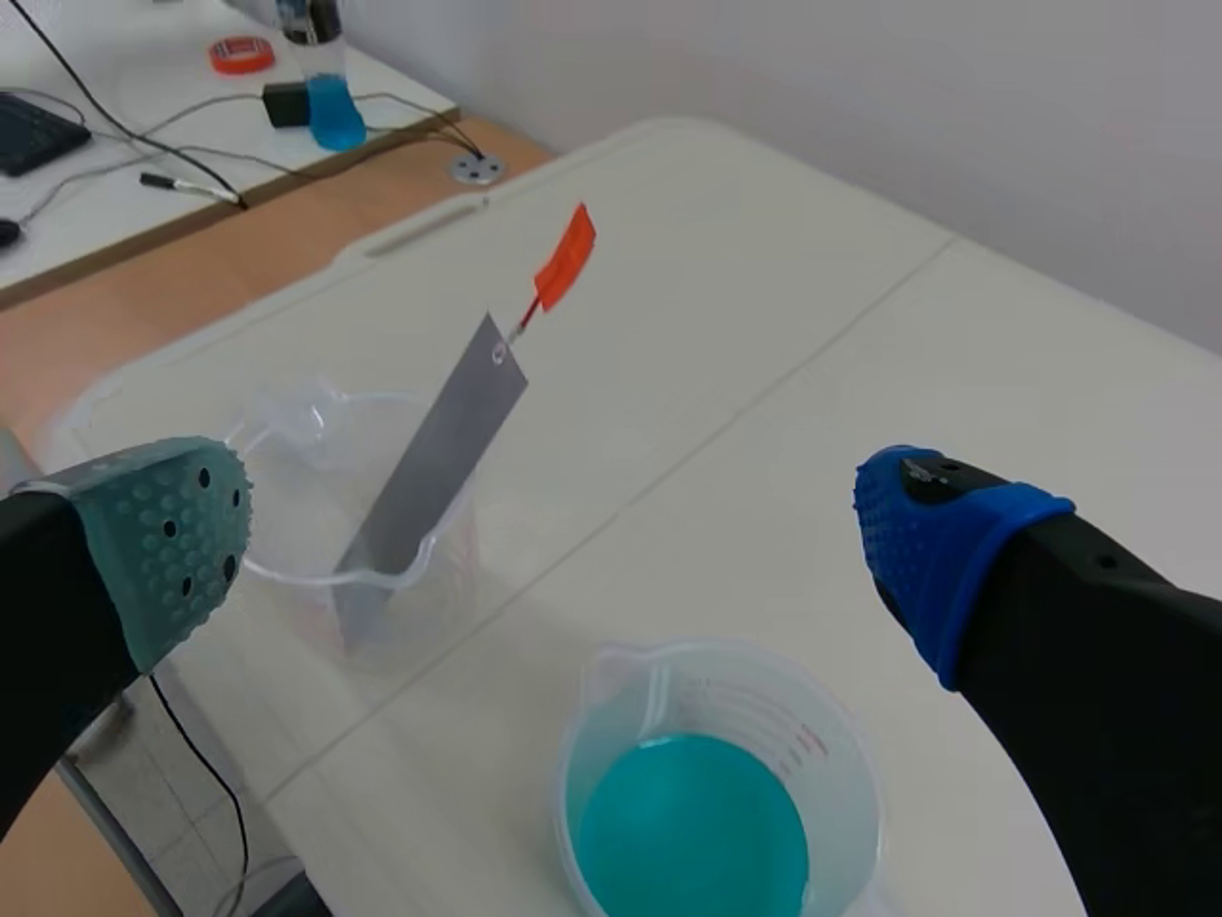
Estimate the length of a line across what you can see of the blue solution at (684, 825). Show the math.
Real size ≈ 8.1 cm
Edges: (579, 825), (802, 825)
Size in pixels = 802 - 579 = 223 px
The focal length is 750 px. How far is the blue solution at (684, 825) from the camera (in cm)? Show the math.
Distance = focal length × real size / size in pixels = 750 × 8.1 / 223 = 27.2 cm
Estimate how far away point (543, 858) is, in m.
0.28
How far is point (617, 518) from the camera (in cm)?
38.1
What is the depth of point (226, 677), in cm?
31.7
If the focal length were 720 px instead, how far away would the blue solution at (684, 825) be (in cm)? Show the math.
Distance = focal length × real size / size in pixels = 720 × 8.1 / 223 = 26.2 cm
